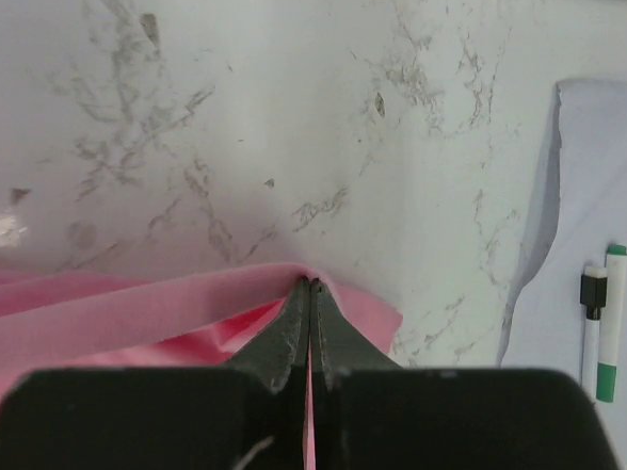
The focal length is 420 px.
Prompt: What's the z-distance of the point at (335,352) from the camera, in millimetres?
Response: 85

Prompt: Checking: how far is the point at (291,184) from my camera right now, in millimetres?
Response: 232

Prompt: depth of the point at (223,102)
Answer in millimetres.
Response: 216

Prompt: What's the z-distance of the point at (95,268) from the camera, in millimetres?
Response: 204

